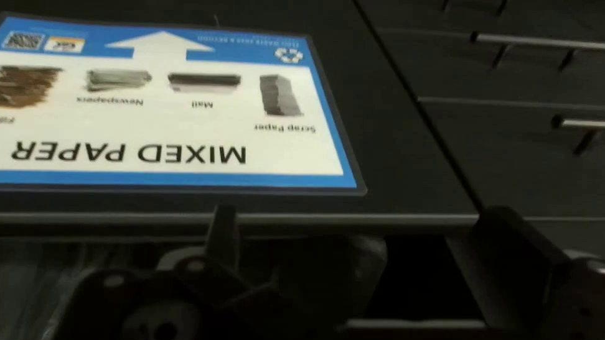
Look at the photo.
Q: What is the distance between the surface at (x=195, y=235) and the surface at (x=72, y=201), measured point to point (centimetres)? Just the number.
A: 7.4
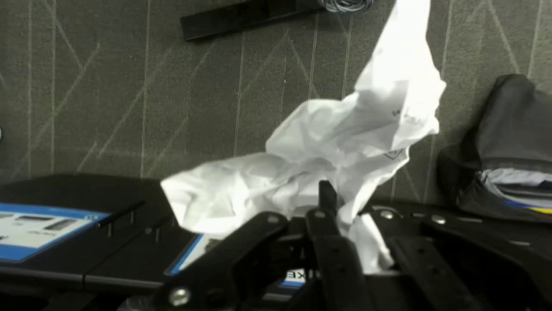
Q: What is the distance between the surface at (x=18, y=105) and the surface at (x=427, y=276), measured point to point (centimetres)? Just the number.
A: 135.7
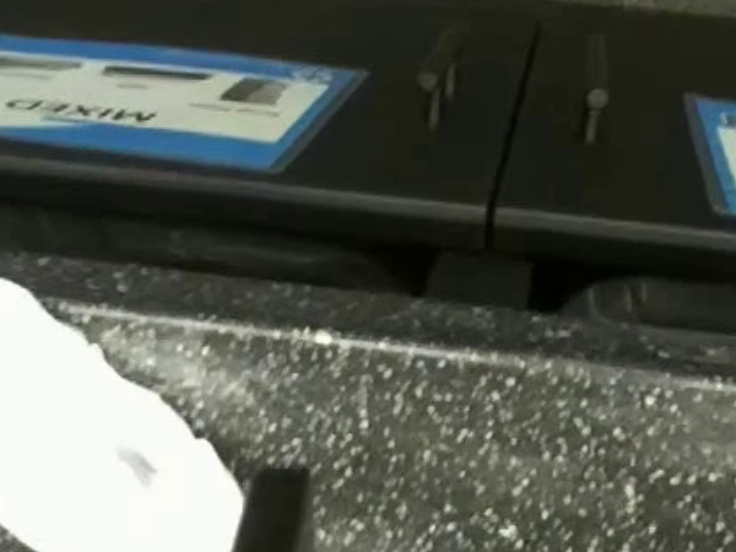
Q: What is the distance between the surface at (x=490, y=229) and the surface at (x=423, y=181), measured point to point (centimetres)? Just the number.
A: 4.3
